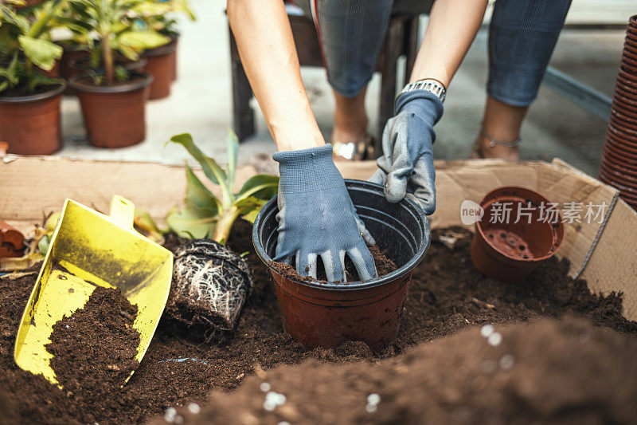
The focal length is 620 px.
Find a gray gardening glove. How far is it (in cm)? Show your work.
Pixel: (318, 216)
Edges: (293, 151), (344, 280)
Apparent span = √((344 - 293)² + (280 - 151)²) = 139 px
Real span ≈ 17.5 cm
Depth = focal length × real span / apparent span = 620 × 17.5 / 139 = 78.1 cm
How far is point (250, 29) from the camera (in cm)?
83.3
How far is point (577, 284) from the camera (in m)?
0.921
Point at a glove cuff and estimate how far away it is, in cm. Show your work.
Pixel: (307, 170)
Edges: (279, 171), (337, 169)
Apparent span = √((337 - 279)² + (171 - 169)²) = 58 px
Real span ≈ 7.4 cm
Depth = focal length × real span / apparent span = 620 × 7.4 / 58 = 79.1 cm
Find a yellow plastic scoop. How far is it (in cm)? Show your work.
Pixel: (90, 269)
Edges: (13, 355), (139, 234)
Apparent span = √((139 - 13)² + (355 - 234)²) = 175 px
Real span ≈ 23.5 cm
Depth = focal length × real span / apparent span = 620 × 23.5 / 175 = 83.3 cm
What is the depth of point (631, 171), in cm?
92.9
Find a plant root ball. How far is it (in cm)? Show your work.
Pixel: (209, 285)
Edges: (207, 239), (210, 329)
Apparent span = √((210 - 207)² + (329 - 239)²) = 90 px
Real span ≈ 11.9 cm
Depth = focal length × real span / apparent span = 620 × 11.9 / 90 = 82.0 cm
